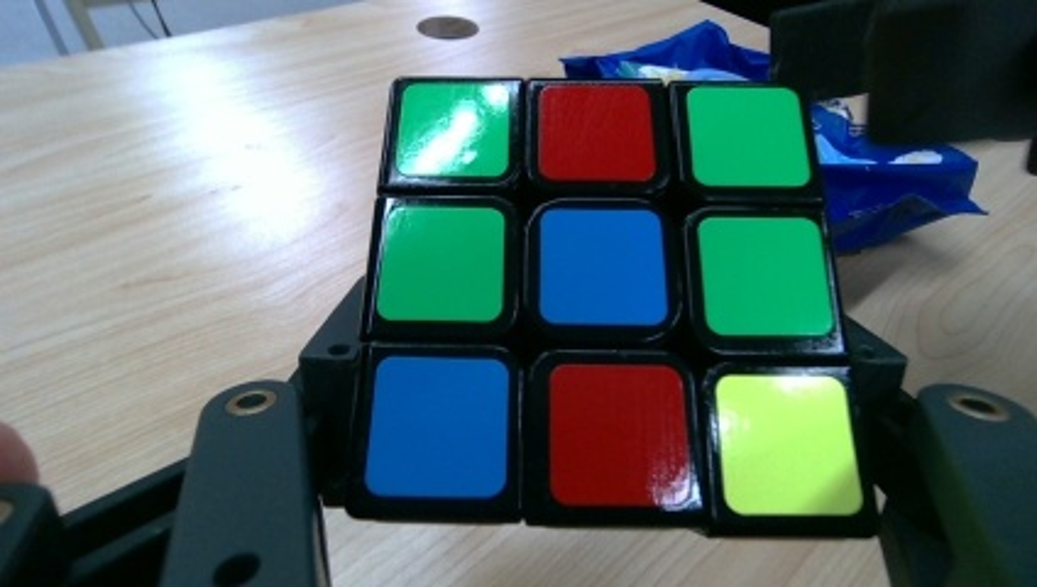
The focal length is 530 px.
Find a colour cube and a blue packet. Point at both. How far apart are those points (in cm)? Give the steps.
Colour cube: pixel (607, 385), depth ≈ 7.1 cm
Blue packet: pixel (898, 189), depth ≈ 25.2 cm
Difference across the image ≈ 18.2 cm
Depth difference = 25.2 - 7.1 = 18.1 cm
Straight-line distance = sqrt(difference across the image^2 + depth difference^2) = sqrt(18.2^2 + 18.1^2) = 25.7 cm
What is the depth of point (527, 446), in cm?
7.0
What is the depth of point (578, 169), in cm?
7.9
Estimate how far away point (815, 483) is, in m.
0.068
